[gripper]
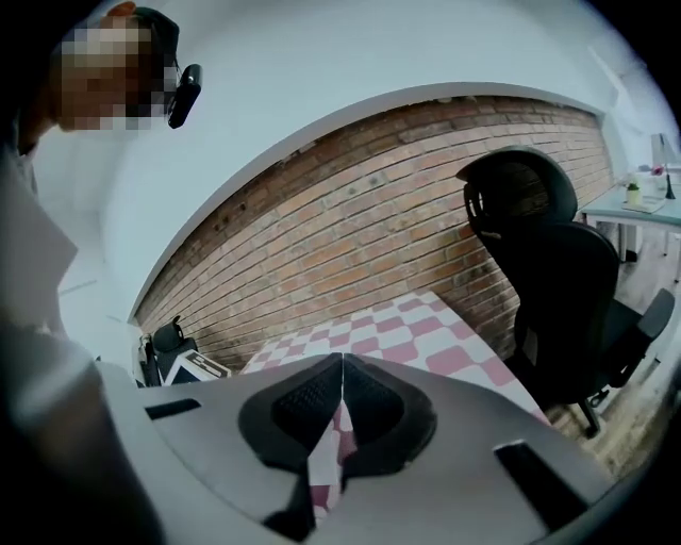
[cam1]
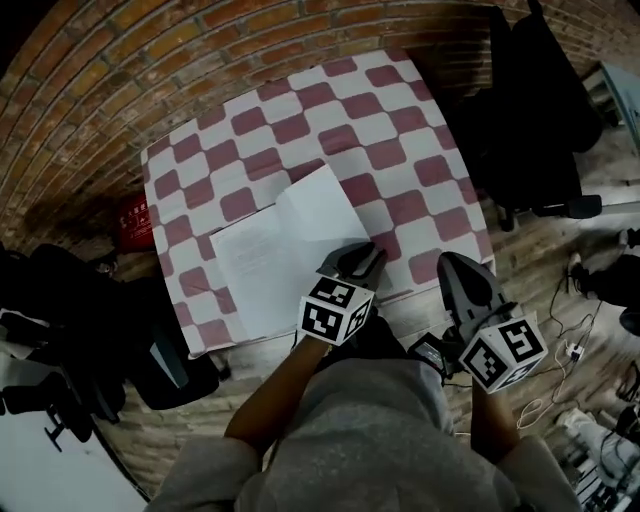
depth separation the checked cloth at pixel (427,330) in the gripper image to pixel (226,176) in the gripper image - 84 mm
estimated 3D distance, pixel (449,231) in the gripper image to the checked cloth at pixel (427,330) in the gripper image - 393 mm
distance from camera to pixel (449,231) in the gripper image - 537 mm
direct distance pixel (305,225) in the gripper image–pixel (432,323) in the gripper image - 546 mm
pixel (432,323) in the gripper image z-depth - 394 mm
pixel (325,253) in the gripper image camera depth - 621 mm
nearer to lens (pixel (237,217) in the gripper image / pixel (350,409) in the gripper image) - pixel (350,409) in the gripper image
